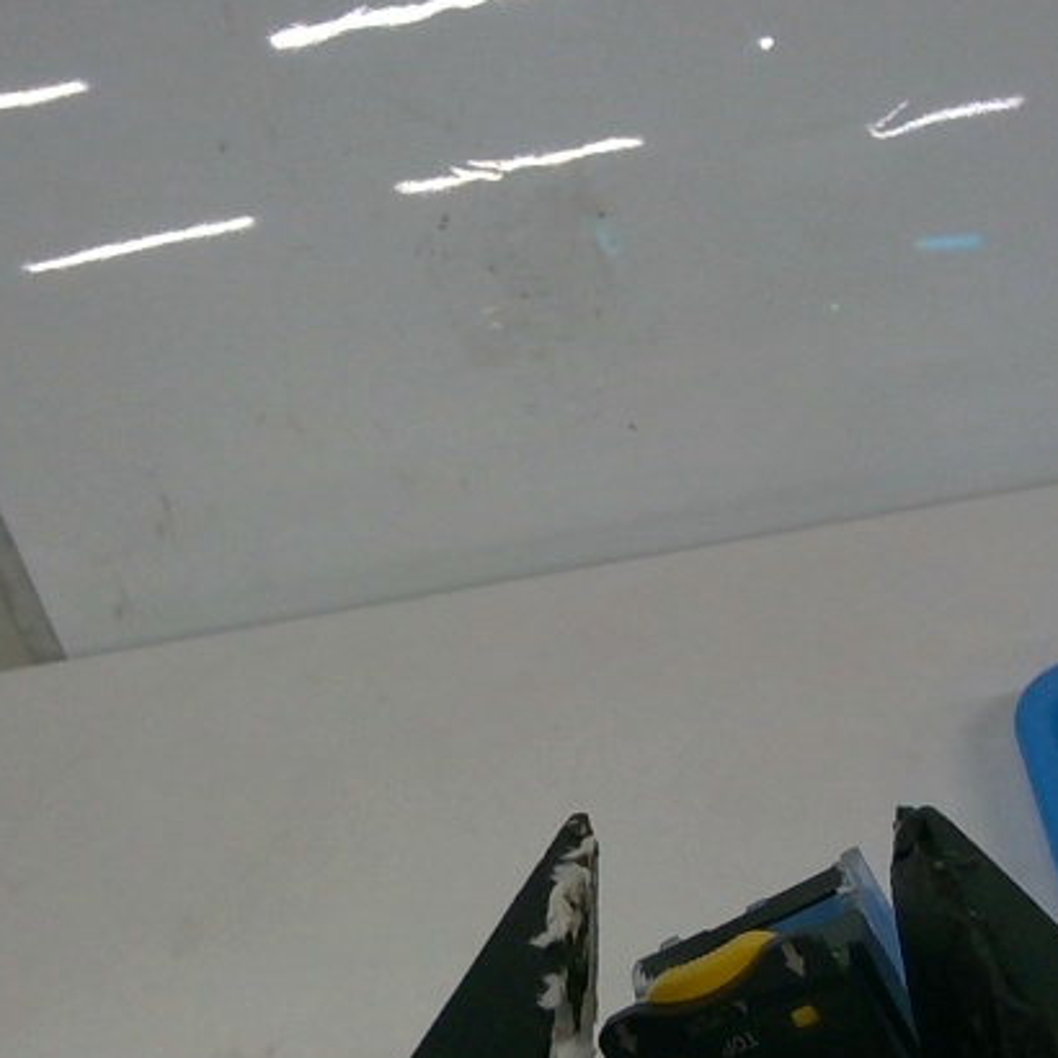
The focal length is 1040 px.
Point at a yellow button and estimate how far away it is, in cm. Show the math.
Position in the image: (708, 974)
Opposite edges: (652, 1000), (773, 941)
Size in pixels = √((773 - 652)² + (1000 - 941)²) = 135 px
Real size ≈ 1.2 cm
Depth = focal length × real size / size in pixels = 1040 × 1.2 / 135 = 9.2 cm
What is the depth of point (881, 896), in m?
0.10
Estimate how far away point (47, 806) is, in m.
0.51
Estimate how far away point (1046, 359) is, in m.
0.54
